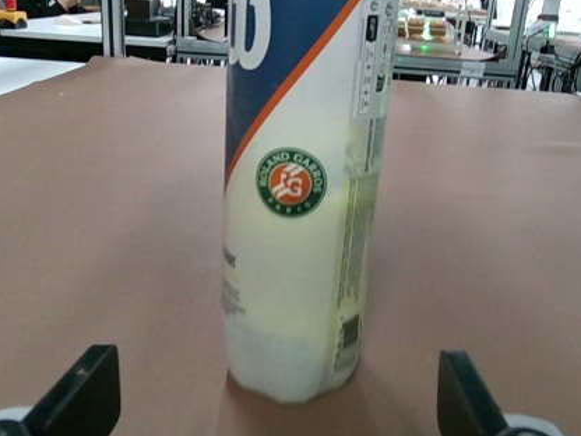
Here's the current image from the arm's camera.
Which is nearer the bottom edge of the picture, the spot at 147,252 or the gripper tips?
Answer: The gripper tips are nearer the bottom of the picture than the spot at 147,252.
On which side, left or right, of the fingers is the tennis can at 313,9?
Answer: Should be right.
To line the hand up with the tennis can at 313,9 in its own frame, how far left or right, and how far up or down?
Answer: Move the gripper 1.0 cm to the right and 12.0 cm up.
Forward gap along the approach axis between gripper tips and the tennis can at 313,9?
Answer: 4.5 cm.
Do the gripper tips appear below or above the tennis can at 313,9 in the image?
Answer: In the image, the gripper tips are below the tennis can at 313,9.
